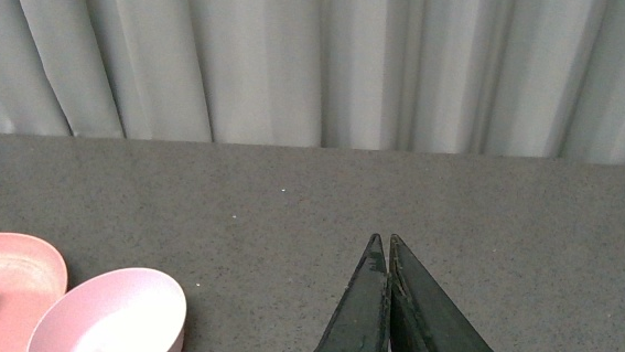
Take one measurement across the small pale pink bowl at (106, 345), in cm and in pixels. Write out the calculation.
Actual size ~ 12.4 cm
Edges: (31, 337), (182, 337)
Size in the image = 182 - 31 = 151 px
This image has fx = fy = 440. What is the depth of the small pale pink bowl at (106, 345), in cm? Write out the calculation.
Depth = focal length * actual size / size in the image = 440 * 12.4 / 151 = 36.1 cm
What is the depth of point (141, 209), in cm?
56.2
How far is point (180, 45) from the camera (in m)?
0.613
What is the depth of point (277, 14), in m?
0.590
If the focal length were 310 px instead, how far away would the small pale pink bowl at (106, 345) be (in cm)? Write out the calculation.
Depth = focal length * actual size / size in the image = 310 * 12.4 / 151 = 25.5 cm
